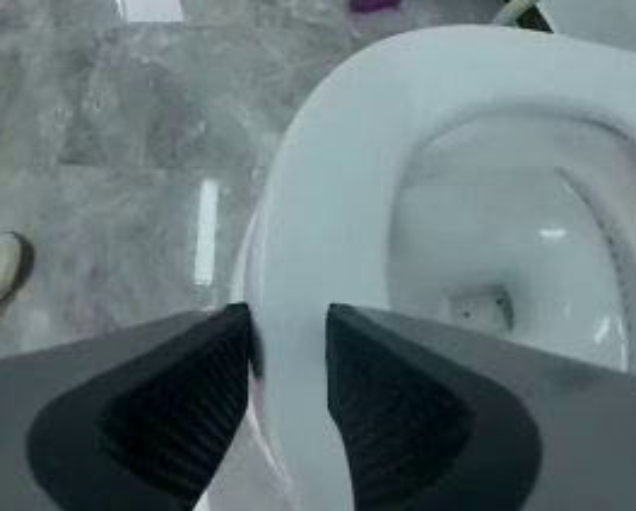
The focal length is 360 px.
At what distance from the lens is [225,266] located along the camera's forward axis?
662 millimetres

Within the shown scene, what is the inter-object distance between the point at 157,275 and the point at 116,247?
100 mm

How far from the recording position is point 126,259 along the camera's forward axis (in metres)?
0.642

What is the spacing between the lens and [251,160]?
71.1 cm

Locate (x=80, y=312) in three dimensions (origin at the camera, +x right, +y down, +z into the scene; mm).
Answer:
(-421, 126, 611)

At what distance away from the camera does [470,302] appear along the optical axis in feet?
1.878

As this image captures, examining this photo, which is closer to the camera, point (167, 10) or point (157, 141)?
point (157, 141)

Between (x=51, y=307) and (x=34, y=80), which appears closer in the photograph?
(x=51, y=307)

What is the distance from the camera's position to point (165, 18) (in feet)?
2.545

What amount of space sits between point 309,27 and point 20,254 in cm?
85.7

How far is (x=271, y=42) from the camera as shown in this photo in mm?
791

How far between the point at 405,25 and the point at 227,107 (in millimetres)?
562

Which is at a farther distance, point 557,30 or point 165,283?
point 557,30

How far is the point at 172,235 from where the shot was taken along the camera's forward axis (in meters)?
0.661

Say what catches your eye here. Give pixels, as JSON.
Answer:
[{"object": "toilet seat", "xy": [328, 165]}, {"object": "bowl", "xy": [538, 232]}]

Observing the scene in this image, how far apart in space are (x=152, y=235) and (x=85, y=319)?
198 millimetres

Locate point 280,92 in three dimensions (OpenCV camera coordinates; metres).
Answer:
(-0.082, -0.359, 0.758)

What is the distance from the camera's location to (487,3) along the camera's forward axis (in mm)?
946
